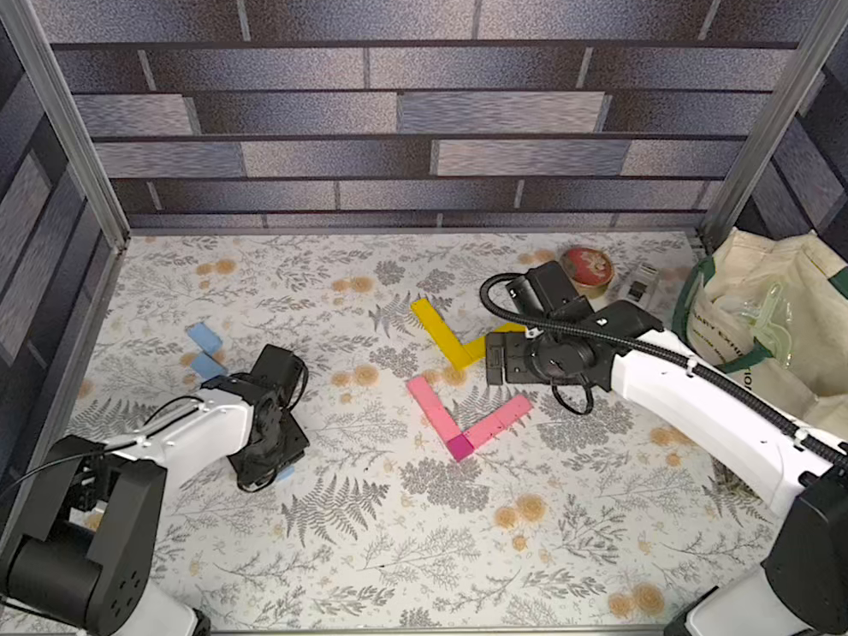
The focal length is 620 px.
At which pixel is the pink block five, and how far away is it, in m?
(425, 396), 1.004 m
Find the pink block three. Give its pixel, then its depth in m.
(441, 418), 0.971 m
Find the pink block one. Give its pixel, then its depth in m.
(510, 413), 0.980 m
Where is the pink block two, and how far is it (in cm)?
(485, 430), 96.1 cm
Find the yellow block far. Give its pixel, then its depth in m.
(429, 318), 1.097 m
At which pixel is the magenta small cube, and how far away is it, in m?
(460, 446), 0.942 m
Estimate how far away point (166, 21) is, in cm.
94.2
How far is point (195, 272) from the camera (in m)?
1.170
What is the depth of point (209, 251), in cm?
121.0
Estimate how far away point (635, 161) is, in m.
1.164
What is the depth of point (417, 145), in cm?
112.7
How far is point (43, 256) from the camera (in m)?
1.012
